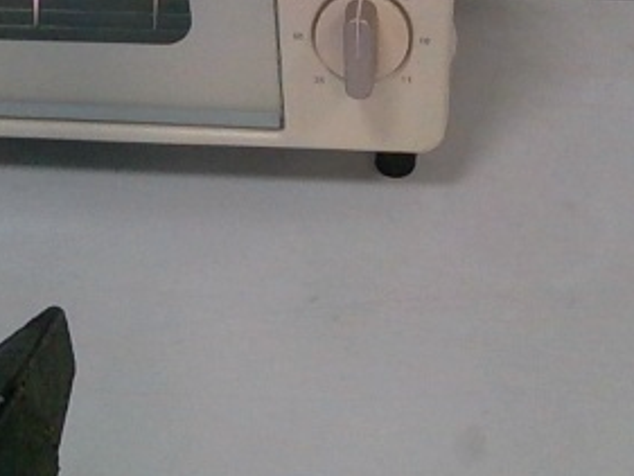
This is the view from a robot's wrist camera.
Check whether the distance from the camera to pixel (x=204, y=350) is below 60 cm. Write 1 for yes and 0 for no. 1
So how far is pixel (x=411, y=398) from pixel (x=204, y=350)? About 7.2 cm.
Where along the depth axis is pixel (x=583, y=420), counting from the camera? It's about 28.4 cm away.
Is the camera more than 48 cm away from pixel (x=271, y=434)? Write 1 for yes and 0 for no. 0
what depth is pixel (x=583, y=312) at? It's about 32.1 cm away.
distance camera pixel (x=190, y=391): Close to 29.7 cm.
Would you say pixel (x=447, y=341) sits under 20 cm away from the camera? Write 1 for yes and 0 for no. 0
